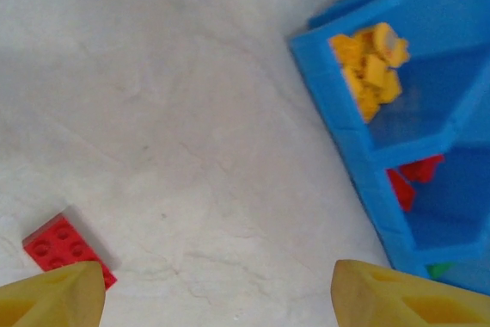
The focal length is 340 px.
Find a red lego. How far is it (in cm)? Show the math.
Location: (405, 193)
Opposite edges: (396, 171), (411, 207)
Size in the image = √((411 − 396)² + (207 − 171)²) = 39 px
True size ≈ 5.5 cm
Depth = focal length × true size / size in the image = 340 × 5.5 / 39 = 47.9 cm
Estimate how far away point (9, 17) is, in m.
0.225
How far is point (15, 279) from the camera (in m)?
0.230
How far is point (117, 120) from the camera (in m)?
0.266
